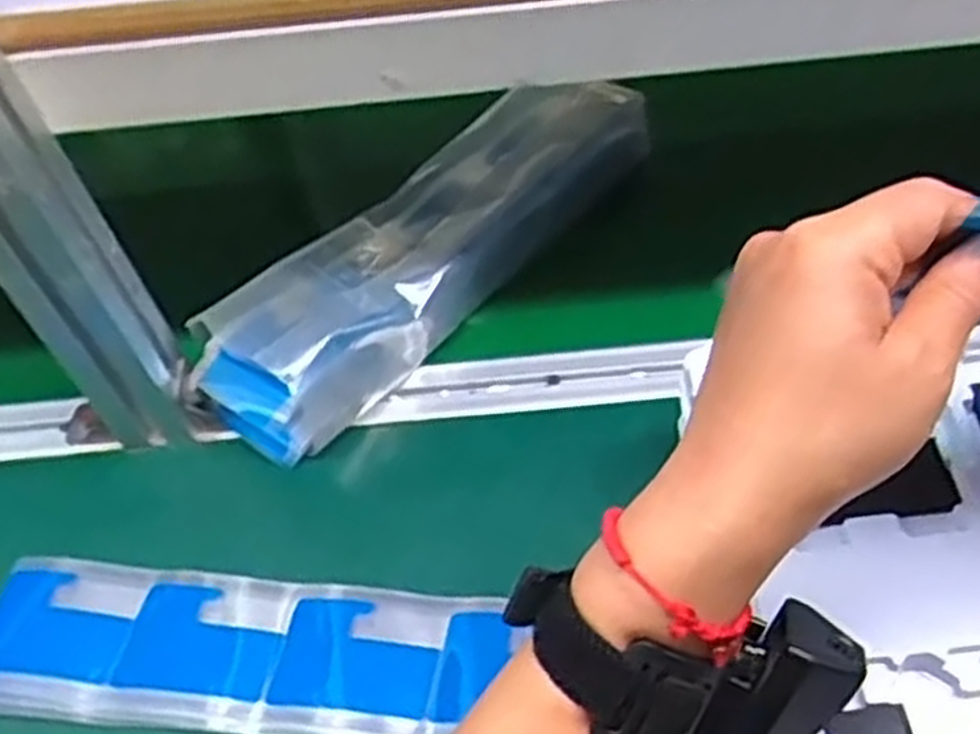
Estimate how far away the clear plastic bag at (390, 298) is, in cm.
61.7
